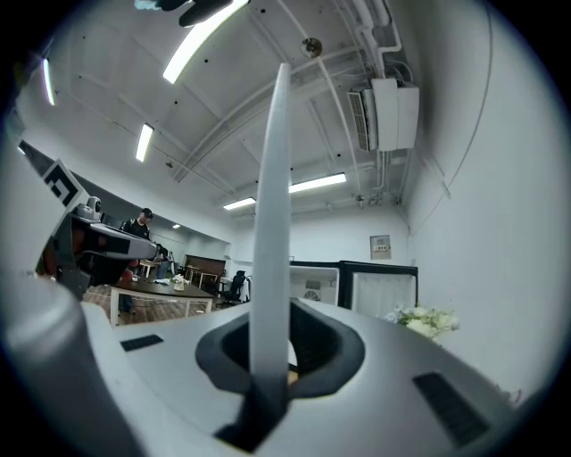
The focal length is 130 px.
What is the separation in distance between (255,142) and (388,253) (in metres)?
3.656

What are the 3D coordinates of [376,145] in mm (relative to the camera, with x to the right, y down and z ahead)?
(1282, -1202, 1514)

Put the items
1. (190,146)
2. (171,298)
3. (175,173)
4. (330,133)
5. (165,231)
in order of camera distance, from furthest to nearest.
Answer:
(165,231)
(175,173)
(190,146)
(330,133)
(171,298)

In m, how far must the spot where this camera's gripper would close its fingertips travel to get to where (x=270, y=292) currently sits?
0.048

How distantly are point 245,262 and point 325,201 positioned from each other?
3.346m

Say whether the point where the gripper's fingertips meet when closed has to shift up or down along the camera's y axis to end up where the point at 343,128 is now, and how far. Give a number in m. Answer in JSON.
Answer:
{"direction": "up", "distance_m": 1.752}

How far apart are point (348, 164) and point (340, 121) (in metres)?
0.872

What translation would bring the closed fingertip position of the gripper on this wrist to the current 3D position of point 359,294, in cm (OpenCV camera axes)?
(25.0, 16.6, 28.8)

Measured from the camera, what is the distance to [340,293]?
421 millimetres

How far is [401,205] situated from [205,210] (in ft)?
19.230

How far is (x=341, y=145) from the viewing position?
7.096 ft

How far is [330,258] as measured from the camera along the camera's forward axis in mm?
3214

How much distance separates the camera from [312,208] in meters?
3.754

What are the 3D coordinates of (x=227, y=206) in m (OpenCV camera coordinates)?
(-1.661, -0.653, 3.613)

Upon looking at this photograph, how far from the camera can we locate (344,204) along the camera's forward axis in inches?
131.83

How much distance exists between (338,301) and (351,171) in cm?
275.1

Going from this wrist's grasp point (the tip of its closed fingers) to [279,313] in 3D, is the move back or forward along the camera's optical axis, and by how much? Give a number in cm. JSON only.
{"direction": "back", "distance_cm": 4.4}

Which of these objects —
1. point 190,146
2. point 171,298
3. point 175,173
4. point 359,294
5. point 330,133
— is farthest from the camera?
point 175,173

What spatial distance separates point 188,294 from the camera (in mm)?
1333

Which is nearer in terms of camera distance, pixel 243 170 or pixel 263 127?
pixel 263 127

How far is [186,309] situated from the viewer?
172.3 centimetres

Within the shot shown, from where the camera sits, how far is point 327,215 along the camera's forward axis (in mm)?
3628

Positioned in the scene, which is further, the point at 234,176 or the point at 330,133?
the point at 234,176

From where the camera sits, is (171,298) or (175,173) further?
(175,173)

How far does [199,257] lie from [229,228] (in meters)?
2.253

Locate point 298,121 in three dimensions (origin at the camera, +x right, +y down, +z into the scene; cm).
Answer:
(19.8, -179.9, 189.0)

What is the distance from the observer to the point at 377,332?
0.049m
